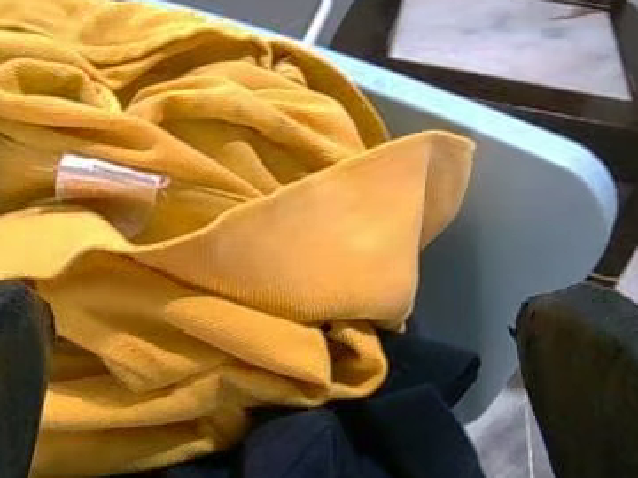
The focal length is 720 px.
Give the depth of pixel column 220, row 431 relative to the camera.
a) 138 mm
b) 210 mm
b) 210 mm
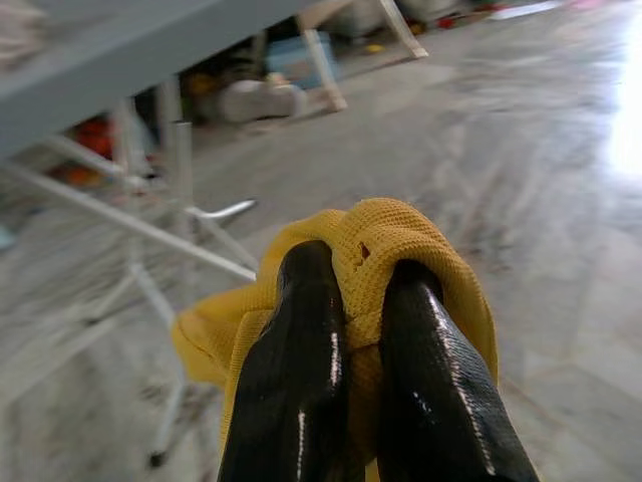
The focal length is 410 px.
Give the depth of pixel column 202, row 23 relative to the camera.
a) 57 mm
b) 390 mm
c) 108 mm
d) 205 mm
b) 390 mm
